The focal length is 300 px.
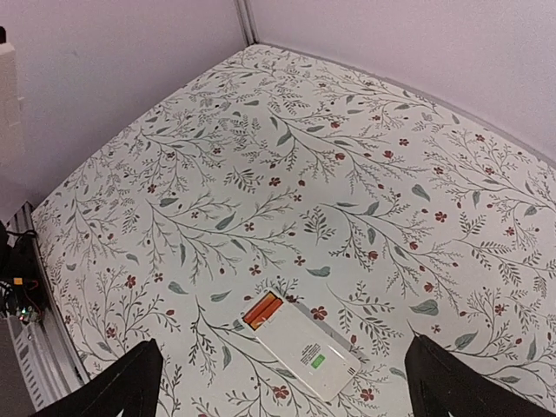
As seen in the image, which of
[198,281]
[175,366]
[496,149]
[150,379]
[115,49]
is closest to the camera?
[150,379]

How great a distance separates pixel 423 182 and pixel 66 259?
22.66 inches

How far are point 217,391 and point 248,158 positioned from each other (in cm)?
33.4

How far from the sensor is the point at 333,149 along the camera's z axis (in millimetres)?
443

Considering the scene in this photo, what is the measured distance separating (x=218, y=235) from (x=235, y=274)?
64 millimetres

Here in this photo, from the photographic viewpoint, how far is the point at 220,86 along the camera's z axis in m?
0.608

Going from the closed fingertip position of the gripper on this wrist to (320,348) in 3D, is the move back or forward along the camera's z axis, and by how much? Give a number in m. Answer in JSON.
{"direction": "forward", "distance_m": 0.193}

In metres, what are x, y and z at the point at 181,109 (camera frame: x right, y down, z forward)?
(-0.210, -0.209, 0.586)

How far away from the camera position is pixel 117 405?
63 mm

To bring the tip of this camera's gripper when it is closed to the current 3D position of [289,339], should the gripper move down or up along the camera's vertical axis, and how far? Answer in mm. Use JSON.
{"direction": "down", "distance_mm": 89}

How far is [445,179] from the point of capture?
379 mm

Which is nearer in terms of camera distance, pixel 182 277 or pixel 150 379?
pixel 150 379

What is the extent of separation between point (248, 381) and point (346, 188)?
0.891ft

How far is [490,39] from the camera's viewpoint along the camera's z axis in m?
0.346

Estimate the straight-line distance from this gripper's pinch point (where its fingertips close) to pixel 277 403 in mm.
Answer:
222

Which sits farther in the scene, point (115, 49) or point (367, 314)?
point (115, 49)

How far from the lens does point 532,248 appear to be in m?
0.294

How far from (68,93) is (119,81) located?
0.121 meters

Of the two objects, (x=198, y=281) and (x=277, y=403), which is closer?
(x=277, y=403)

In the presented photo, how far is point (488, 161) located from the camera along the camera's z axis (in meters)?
0.384

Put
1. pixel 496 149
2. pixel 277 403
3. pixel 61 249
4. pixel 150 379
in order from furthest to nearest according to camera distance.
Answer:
pixel 61 249 > pixel 496 149 > pixel 277 403 > pixel 150 379

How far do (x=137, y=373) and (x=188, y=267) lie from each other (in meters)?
0.301

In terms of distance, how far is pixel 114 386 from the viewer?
0.064m

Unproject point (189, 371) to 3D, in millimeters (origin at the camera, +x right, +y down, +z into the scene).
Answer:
(-101, 184, 289)

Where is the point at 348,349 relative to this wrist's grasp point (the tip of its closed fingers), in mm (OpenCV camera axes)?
(71, 96, 187)

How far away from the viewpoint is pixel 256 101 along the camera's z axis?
549 mm

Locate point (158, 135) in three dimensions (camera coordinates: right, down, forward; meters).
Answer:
(-0.240, -0.143, 0.544)
